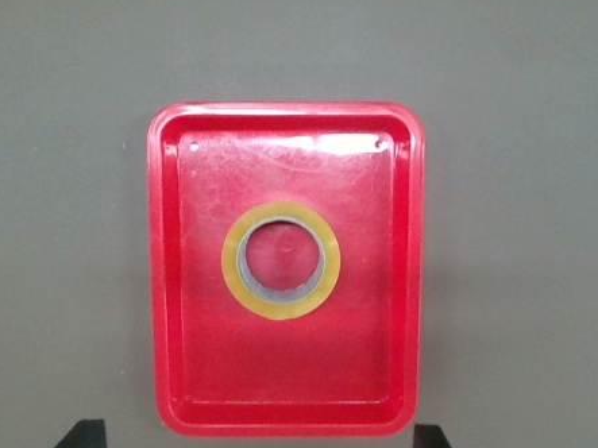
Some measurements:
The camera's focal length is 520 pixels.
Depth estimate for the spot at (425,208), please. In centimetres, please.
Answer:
about 53.4 cm
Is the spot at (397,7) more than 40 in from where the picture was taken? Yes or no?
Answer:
no
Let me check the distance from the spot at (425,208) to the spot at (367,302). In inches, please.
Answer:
about 4.5 in
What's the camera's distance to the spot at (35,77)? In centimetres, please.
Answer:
about 52.5 cm
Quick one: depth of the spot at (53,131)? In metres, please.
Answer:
about 0.529 m
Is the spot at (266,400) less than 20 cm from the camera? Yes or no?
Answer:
no
